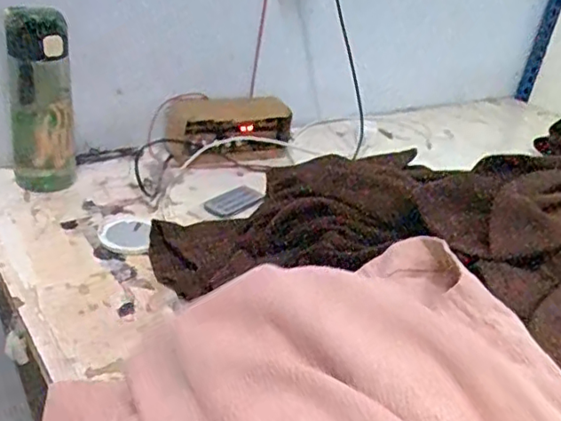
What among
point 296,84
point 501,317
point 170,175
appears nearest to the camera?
point 501,317

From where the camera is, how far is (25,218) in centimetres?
67.3

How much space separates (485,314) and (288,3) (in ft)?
2.138

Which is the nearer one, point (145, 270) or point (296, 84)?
point (145, 270)

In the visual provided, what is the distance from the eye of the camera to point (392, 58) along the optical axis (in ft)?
3.990

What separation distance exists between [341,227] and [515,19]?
3.149 ft

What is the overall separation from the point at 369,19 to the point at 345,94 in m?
0.187

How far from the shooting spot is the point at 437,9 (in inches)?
48.08

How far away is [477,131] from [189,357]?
0.978 m

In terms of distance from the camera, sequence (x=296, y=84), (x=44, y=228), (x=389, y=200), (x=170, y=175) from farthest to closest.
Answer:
(x=296, y=84) → (x=170, y=175) → (x=44, y=228) → (x=389, y=200)

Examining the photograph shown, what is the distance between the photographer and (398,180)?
1.906ft

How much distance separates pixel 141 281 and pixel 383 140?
563 mm

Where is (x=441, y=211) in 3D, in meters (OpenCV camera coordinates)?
(0.147, 0.001, 0.543)

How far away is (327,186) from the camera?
59.9cm

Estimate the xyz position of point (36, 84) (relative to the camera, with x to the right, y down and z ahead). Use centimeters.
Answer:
(-29.5, -15.3, 69.0)

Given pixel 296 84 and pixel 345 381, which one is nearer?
pixel 345 381

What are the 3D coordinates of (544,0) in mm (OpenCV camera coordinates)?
(577, -460, 1314)

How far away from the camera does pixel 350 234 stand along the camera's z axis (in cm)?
58.2

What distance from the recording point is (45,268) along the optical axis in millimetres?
594

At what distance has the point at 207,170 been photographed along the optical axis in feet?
2.735

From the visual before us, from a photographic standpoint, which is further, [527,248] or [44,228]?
[44,228]

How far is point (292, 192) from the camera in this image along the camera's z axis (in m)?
0.610

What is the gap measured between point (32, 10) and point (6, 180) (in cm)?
25.5
